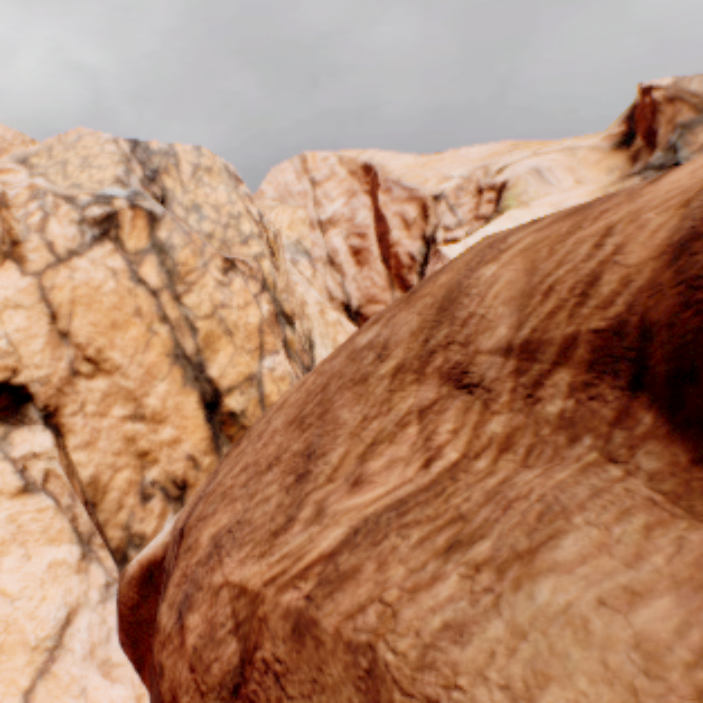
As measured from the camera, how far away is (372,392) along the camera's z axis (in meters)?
4.95

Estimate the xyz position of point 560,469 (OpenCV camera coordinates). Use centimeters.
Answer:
(96, 57, 348)

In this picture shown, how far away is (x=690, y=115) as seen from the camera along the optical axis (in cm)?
3578

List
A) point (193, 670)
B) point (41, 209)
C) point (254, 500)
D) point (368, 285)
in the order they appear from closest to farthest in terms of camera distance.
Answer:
point (193, 670) → point (254, 500) → point (41, 209) → point (368, 285)

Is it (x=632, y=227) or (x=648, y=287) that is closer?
(x=648, y=287)

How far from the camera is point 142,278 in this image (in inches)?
1038

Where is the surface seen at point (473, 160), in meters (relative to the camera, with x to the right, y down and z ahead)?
(6.90, -11.13, 45.44)

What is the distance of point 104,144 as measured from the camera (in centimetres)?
2922

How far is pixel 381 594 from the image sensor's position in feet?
10.6

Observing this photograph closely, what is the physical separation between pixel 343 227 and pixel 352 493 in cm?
4383

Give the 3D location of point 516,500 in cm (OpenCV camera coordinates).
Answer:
(73, 70, 335)

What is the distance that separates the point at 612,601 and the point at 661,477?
723 millimetres

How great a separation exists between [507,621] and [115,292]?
24.6m

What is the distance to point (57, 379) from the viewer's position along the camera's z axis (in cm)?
2299

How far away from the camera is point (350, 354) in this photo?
565cm

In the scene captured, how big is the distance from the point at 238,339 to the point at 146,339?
4207mm

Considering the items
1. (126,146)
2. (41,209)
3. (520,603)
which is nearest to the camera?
(520,603)

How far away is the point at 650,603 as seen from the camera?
2471mm

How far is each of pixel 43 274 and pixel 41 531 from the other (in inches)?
352

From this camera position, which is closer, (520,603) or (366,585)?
(520,603)

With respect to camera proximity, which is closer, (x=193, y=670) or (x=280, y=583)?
(x=280, y=583)

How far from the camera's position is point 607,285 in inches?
152

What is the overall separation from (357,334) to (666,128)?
35368mm
